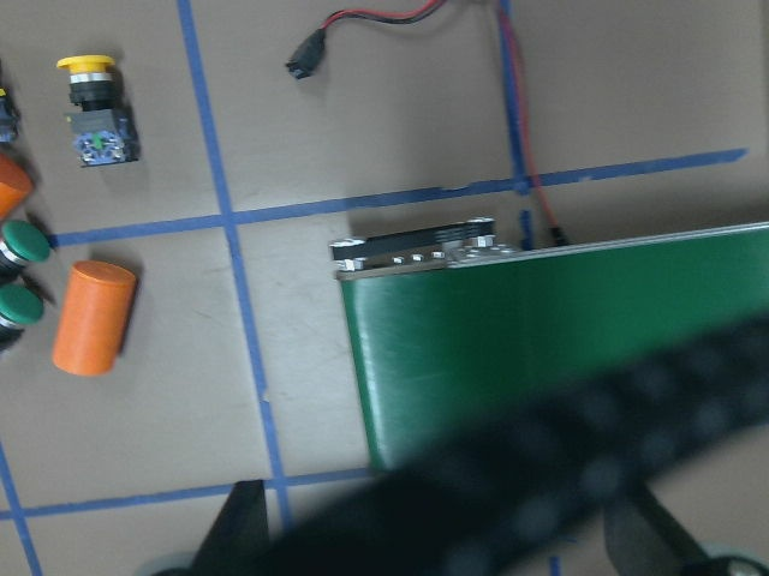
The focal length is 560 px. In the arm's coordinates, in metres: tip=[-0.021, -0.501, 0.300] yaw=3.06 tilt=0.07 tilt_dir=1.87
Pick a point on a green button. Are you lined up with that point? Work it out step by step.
Green button: at (28, 243)
Spot straight below the gripper: (398, 310)
Gap right in the picture ≈ -0.286 m
Gap up in the picture ≈ 0.050 m
Picture right, in the arm's axes = (cos(yaw), sin(yaw)) = (cos(3.06), sin(3.06)) = (-0.997, 0.082)
Picture up, in the arm's axes = (-sin(yaw), cos(yaw)) = (-0.082, -0.997)
Move = gap right × picture right + gap up × picture up = -0.286 × (-0.997, 0.082) + 0.050 × (-0.082, -0.997) = (0.281, -0.073) m
Target = tip + move = (-0.021, -0.501) + (0.281, -0.073) = (0.260, -0.574) m
Length of the move = √(0.281² + (-0.073)²) = 0.290 m
Lined up (within 0.02 m)? 0.290 ≥ 0.02, so no
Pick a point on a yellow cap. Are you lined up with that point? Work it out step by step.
Yellow cap: at (94, 63)
Spot straight below the gripper: (398, 310)
Gap right in the picture ≈ -0.215 m
Gap up in the picture ≈ 0.181 m
Picture right, in the arm's axes = (cos(yaw), sin(yaw)) = (cos(3.06), sin(3.06)) = (-0.997, 0.082)
Picture up, in the arm's axes = (-sin(yaw), cos(yaw)) = (-0.082, -0.997)
Move = gap right × picture right + gap up × picture up = -0.215 × (-0.997, 0.082) + 0.181 × (-0.082, -0.997) = (0.200, -0.198) m
Target = tip + move = (-0.021, -0.501) + (0.200, -0.198) = (0.179, -0.699) m
Length of the move = √(0.200² + (-0.198)²) = 0.281 m
Lined up (within 0.02 m)? 0.281 ≥ 0.02, so no
